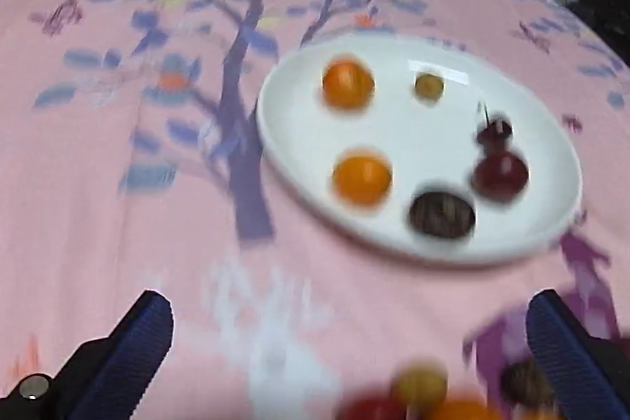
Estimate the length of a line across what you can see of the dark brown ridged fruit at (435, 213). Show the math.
Real size ≈ 4.2 cm
Opposite edges: (409, 207), (474, 223)
Size in the image = √((474 - 409)² + (223 - 207)²) = 67 px
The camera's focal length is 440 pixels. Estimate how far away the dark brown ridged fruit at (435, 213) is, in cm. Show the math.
Distance = focal length × real size / size in the image = 440 × 4.2 / 67 = 27.6 cm
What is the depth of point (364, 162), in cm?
26.6
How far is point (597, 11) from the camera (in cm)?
110.8
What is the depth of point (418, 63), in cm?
40.8
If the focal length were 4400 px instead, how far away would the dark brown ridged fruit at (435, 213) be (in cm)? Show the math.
Distance = focal length × real size / size in the image = 4400 × 4.2 / 67 = 275.8 cm
